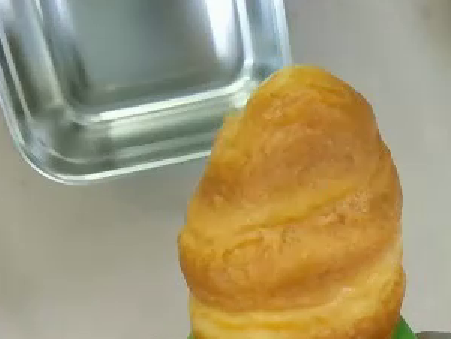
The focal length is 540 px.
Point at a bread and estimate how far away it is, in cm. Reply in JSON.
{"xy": [291, 239], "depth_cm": 9.8}
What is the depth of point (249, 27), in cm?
27.6
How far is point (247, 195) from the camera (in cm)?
10.1
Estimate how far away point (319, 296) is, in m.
0.100
